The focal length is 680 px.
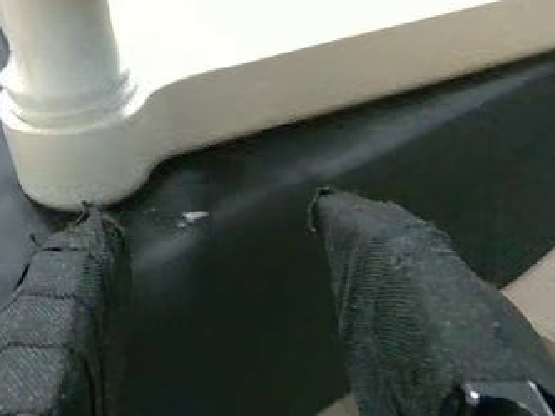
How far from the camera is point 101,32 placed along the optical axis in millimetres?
229

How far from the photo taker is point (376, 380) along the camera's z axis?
8.3 cm

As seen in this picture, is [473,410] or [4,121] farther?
[4,121]

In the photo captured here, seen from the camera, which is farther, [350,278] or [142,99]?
[142,99]

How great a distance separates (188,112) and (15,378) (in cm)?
21.0

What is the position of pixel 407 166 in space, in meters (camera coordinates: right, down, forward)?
(0.051, -0.017, 0.285)

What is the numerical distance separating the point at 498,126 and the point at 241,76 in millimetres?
120

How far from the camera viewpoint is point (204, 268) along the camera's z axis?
23.8 centimetres

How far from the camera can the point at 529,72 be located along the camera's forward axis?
327 millimetres

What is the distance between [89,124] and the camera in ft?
0.786

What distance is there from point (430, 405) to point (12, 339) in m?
0.042

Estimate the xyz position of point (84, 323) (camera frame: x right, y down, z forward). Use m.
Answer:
(-0.021, 0.012, 0.072)

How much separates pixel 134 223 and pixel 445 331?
0.188 meters

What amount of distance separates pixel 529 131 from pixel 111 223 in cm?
27.5

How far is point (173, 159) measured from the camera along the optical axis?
0.277 m

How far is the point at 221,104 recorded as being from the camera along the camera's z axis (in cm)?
27.2

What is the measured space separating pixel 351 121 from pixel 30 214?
0.140m

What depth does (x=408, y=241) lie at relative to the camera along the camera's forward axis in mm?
84

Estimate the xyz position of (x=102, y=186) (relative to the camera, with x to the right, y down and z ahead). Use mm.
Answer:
(-65, -8, 252)

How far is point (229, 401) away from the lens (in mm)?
261

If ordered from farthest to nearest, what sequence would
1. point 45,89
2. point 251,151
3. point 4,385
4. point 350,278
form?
point 251,151 > point 45,89 > point 350,278 > point 4,385

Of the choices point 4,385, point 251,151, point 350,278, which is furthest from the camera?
point 251,151

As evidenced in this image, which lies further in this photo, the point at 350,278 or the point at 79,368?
the point at 350,278
